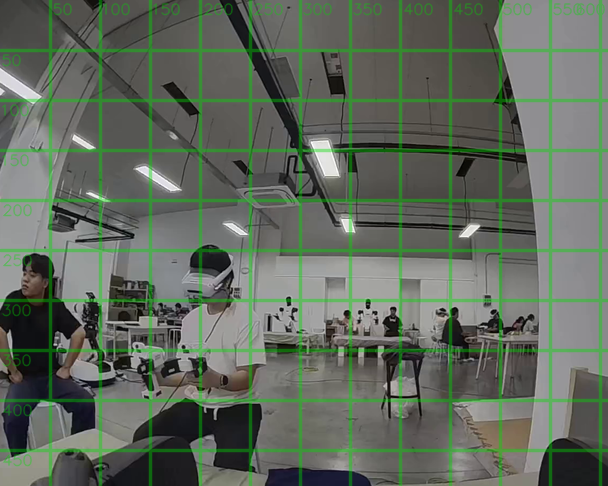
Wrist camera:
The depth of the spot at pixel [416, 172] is 846 centimetres.
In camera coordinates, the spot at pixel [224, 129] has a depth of 718 centimetres.
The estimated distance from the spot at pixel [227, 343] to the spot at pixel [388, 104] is 601 centimetres.
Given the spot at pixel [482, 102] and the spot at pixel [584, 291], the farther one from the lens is the spot at pixel [482, 102].
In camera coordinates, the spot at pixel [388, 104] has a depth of 583 centimetres.
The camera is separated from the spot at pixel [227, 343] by 128 centimetres.
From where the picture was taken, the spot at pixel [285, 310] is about 889 centimetres away.
